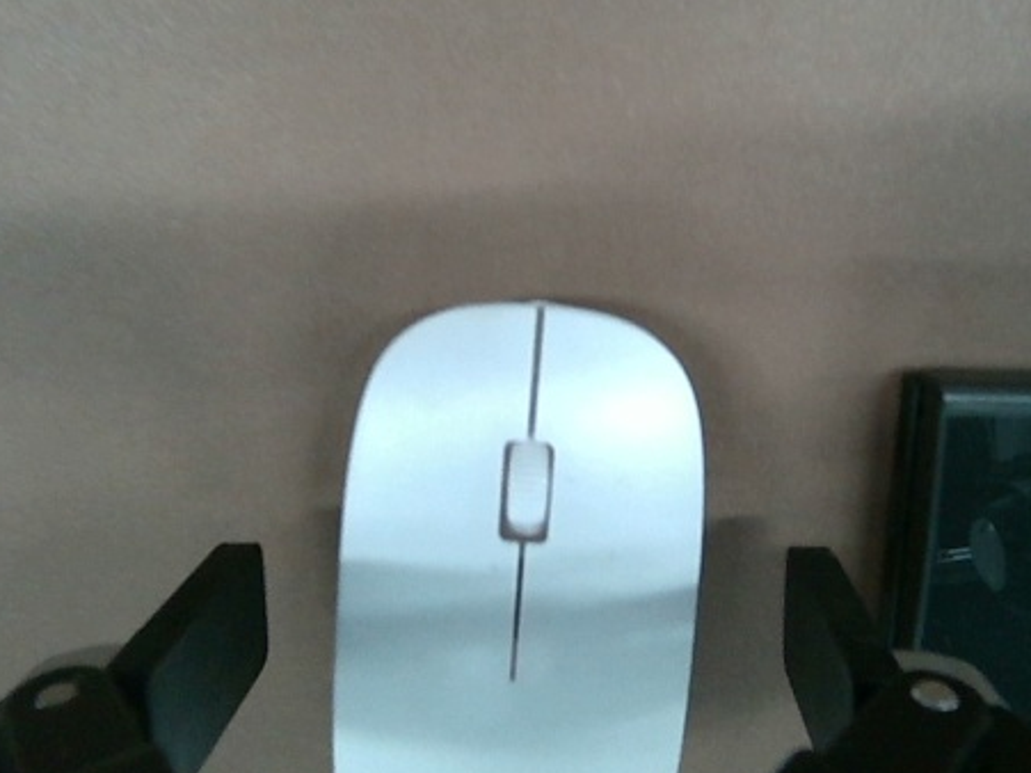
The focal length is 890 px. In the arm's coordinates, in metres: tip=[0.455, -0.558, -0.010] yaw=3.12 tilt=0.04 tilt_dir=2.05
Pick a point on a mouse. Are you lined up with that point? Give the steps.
Mouse: at (520, 566)
Going straight down, the gripper lands at: (525, 598)
Offset right in the picture: about 0.002 m
Offset up in the picture: about 0.020 m
Picture right, in the arm's axes = (cos(yaw), sin(yaw)) = (cos(3.12), sin(3.12)) = (-1.000, 0.022)
Picture up, in the arm's axes = (-sin(yaw), cos(yaw)) = (-0.022, -1.000)
Move = offset right * picture right + offset up * picture up = 0.002 * (-1.000, 0.022) + 0.020 * (-0.022, -1.000) = (-0.002, -0.020) m
Goal = tip + move = (0.455, -0.558) + (-0.002, -0.020) = (0.453, -0.578) m
Length of the move = sqrt((-0.002)^2 + (-0.020)^2) = 0.02010 m
Lined up (within 0.02 m)? 0.02010 >= 0.02, so no
